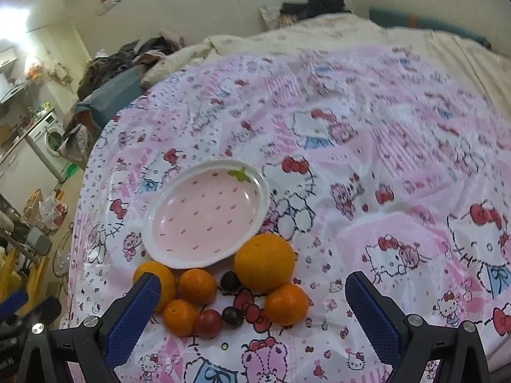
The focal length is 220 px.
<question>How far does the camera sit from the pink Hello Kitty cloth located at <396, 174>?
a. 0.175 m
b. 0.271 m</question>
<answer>b. 0.271 m</answer>
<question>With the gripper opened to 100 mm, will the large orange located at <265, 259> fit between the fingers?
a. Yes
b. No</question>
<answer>a. Yes</answer>
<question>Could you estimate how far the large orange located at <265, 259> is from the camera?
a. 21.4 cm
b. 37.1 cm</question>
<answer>a. 21.4 cm</answer>
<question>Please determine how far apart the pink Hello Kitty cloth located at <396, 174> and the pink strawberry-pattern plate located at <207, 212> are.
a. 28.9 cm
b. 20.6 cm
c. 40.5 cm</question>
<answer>a. 28.9 cm</answer>
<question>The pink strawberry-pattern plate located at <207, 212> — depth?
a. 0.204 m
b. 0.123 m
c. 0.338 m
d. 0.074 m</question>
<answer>c. 0.338 m</answer>
